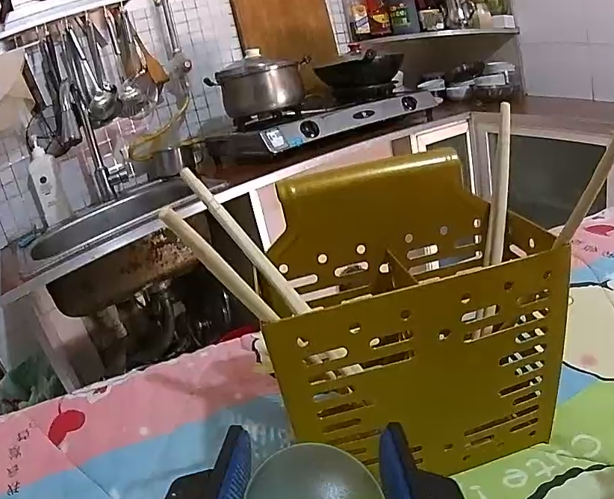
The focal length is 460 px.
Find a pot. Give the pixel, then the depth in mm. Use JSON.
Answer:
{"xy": [261, 86], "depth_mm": 1273}

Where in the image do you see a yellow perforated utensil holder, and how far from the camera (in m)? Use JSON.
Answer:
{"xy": [418, 358], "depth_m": 0.204}

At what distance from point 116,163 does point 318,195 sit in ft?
4.318

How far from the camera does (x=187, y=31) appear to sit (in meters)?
1.477

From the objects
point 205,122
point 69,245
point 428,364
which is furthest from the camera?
point 205,122

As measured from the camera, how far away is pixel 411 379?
0.679 ft

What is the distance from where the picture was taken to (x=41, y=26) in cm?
112.6

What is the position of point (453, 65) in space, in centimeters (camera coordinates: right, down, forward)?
(71.6, -94.2, 210.6)

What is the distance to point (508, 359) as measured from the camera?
0.704ft

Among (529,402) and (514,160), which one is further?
(514,160)

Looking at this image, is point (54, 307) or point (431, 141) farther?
point (431, 141)

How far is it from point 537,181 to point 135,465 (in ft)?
5.065

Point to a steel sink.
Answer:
(104,231)

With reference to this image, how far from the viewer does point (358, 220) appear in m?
0.257

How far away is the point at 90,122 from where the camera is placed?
49.44 inches

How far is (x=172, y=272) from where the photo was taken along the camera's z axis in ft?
3.600

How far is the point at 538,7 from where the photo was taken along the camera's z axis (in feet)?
5.408

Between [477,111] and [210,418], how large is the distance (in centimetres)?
151.6

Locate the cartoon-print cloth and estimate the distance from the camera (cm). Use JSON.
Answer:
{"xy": [134, 448], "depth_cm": 29.8}

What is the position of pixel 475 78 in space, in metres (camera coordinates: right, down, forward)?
(0.714, -0.763, 1.821)

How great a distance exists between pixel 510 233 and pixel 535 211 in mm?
1453
